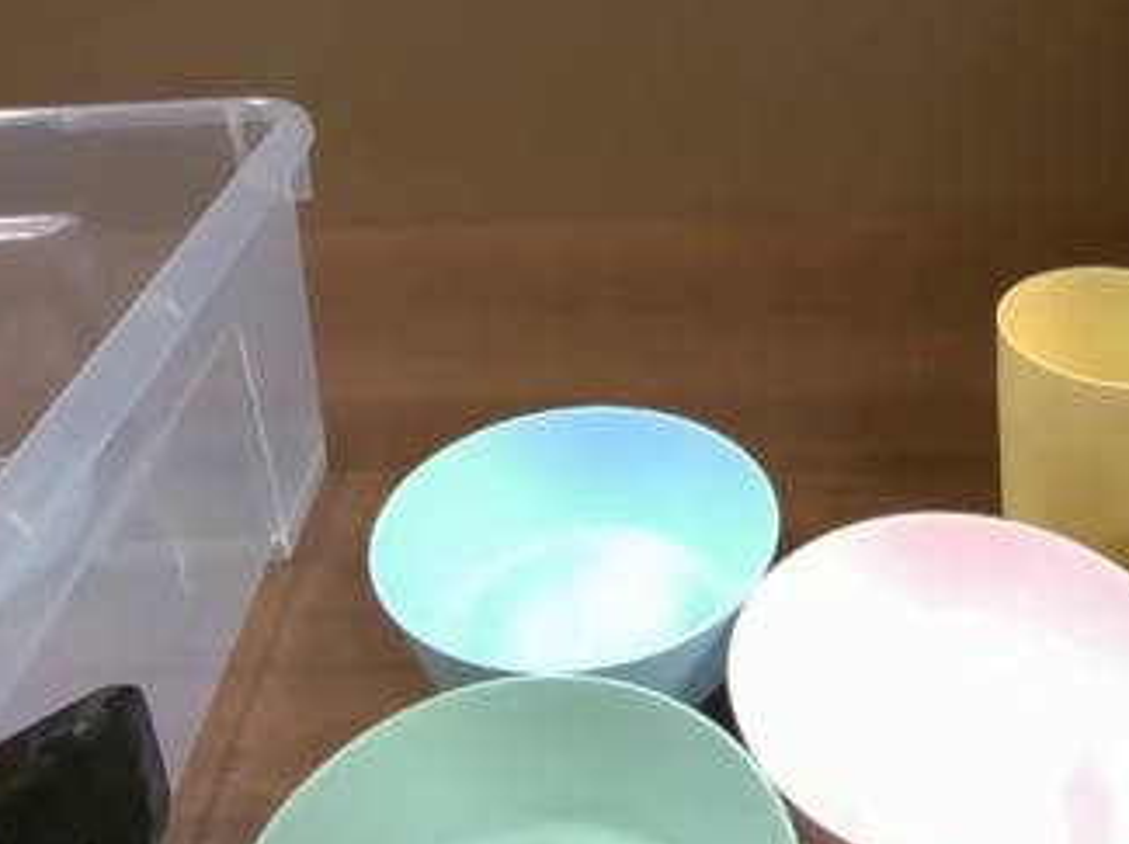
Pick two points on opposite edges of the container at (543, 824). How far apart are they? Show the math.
Physical span ~ 11.2 cm
Edges: (276, 819), (786, 819)
Span in pixels = 786 - 276 = 510 px
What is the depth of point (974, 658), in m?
0.33
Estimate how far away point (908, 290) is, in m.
0.56
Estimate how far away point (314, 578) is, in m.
0.39
